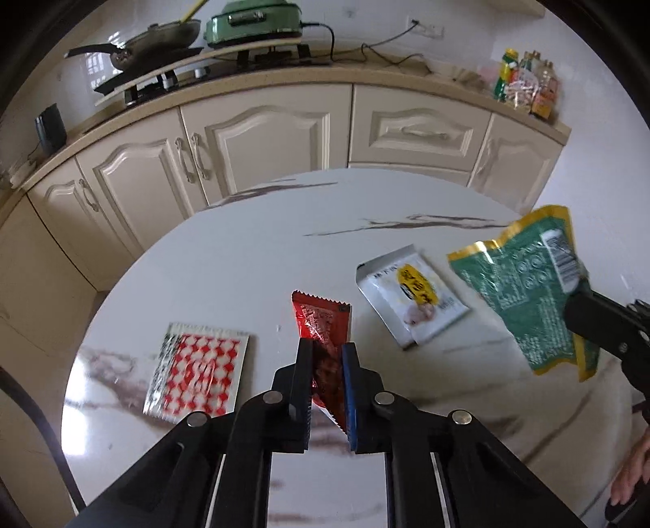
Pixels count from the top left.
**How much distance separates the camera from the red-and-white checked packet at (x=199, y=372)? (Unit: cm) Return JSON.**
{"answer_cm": 13.1}

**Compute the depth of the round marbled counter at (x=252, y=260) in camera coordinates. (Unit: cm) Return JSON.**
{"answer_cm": 18.2}

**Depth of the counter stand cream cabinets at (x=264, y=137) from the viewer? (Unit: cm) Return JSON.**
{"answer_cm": 53.0}

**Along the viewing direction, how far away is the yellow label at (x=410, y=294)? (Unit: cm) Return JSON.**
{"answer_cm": 16.3}

